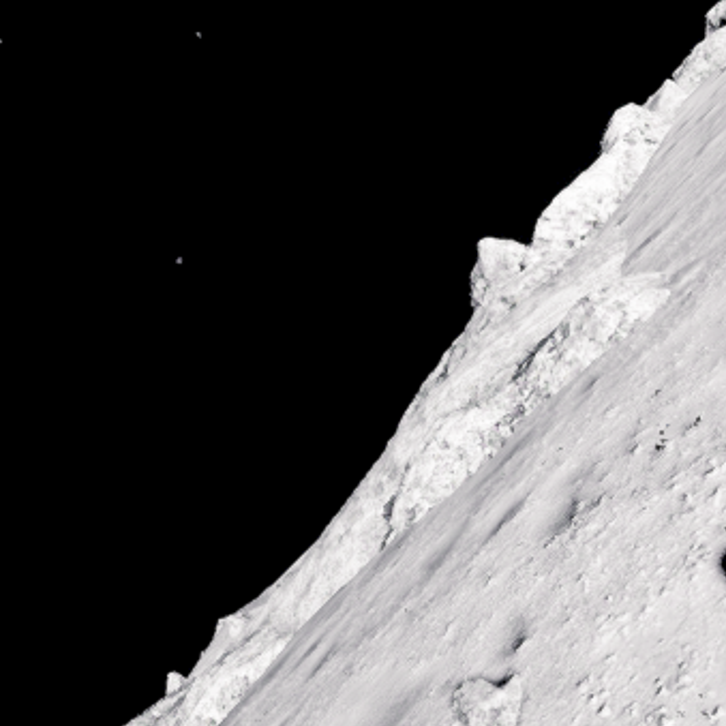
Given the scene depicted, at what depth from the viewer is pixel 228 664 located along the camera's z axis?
12340 mm

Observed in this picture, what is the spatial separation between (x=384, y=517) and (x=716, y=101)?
17.1 m

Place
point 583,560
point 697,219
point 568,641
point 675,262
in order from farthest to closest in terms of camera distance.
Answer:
point 697,219, point 675,262, point 583,560, point 568,641

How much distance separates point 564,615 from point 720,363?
2.93 meters

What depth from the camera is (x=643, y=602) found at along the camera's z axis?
4.16m

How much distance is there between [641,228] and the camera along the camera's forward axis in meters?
14.1

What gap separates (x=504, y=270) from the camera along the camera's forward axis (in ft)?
77.1

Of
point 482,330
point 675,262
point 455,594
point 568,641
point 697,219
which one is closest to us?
point 568,641

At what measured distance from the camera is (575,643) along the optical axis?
4322mm

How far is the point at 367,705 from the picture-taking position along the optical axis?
5.91 meters

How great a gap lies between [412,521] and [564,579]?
5404 millimetres

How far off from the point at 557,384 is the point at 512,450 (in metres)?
1.28

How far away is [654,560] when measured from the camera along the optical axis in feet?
14.6

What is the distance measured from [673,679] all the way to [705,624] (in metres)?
0.39

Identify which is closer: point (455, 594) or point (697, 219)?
point (455, 594)

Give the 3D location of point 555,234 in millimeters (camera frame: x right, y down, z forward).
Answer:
(5850, -3752, 20632)

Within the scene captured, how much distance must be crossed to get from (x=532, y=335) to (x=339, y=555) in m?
5.31

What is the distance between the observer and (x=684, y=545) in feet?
14.2

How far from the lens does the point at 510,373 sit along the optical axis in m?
11.0

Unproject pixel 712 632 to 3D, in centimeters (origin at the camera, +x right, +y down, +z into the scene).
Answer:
(196, 151, 355)

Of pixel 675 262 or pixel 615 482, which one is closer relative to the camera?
pixel 615 482

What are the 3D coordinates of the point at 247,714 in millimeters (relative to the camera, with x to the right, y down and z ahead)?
(-1613, 4990, 9364)

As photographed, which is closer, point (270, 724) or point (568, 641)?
point (568, 641)
